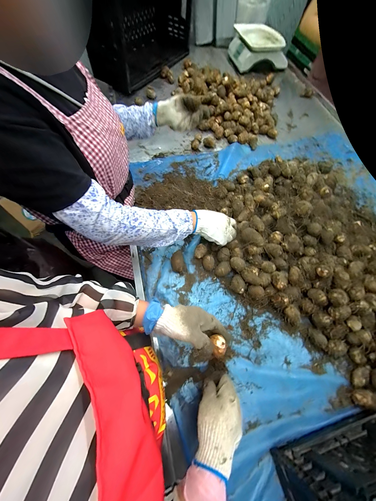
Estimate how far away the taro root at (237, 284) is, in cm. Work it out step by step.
Edge pixels: (238, 274), (238, 294)
True span ≈ 5.6 cm
Span in the image = 294 − 274 = 20 px
Focal length ≈ 190 px
Depth = focal length × true span ÷ span in the image = 190 × 5.6 ÷ 20 = 53.2 cm
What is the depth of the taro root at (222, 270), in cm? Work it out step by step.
Edge pixels: (215, 269), (231, 269)
True span ≈ 4.7 cm
Span in the image = 231 − 215 = 16 px
Depth = focal length × true span ÷ span in the image = 190 × 4.7 ÷ 16 = 55.8 cm
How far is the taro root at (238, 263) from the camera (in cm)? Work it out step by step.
Edge pixels: (238, 257), (238, 273)
True span ≈ 4.6 cm
Span in the image = 273 − 257 = 16 px
Depth = focal length × true span ÷ span in the image = 190 × 4.6 ÷ 16 = 54.6 cm
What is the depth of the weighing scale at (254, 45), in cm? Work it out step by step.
Edge pixels: (228, 47), (285, 47)
True span ≈ 33.2 cm
Span in the image = 285 − 228 = 57 px
Depth = focal length × true span ÷ span in the image = 190 × 33.2 ÷ 57 = 110.7 cm
